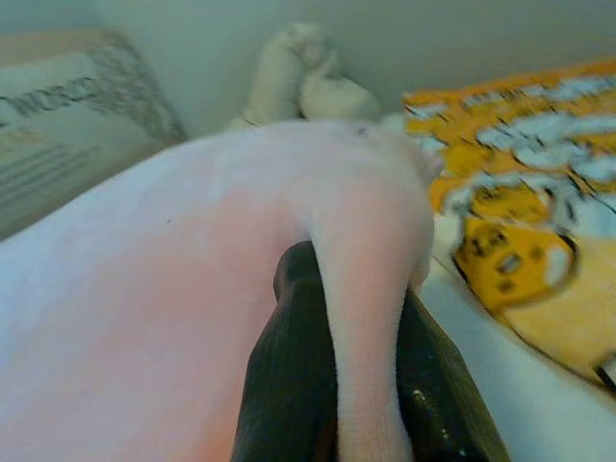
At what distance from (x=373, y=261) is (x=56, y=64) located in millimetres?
1227

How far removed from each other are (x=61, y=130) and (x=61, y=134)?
0.010 meters

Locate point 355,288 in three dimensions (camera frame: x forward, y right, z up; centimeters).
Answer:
(6.5, 0.8, -1.0)

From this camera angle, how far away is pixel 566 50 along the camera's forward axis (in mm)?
919

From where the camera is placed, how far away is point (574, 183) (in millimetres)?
516

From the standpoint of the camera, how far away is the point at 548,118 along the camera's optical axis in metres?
0.738

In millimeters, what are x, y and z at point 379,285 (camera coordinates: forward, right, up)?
(65, 12, -10)

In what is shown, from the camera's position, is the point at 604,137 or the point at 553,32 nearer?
the point at 604,137

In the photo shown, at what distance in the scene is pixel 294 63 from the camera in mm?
984

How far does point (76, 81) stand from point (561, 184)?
1.144 m

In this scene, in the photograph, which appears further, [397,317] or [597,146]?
[597,146]

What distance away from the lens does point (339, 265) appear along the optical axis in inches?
2.76

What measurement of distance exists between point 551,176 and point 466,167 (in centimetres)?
12.7

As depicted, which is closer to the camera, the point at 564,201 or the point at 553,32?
the point at 564,201

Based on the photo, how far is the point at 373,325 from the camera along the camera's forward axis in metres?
0.061

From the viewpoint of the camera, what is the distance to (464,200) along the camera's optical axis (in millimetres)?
552

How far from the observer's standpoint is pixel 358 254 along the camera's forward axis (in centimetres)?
7.0

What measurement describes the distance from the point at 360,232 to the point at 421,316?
0.020 m

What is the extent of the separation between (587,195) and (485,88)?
58.3cm

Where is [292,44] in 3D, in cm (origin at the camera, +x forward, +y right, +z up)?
(97.4, -3.7, 45.8)

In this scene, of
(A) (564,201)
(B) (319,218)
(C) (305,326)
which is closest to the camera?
(C) (305,326)

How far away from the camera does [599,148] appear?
0.584 m

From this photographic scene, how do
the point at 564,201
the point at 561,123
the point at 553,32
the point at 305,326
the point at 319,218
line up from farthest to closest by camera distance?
the point at 553,32, the point at 561,123, the point at 564,201, the point at 319,218, the point at 305,326
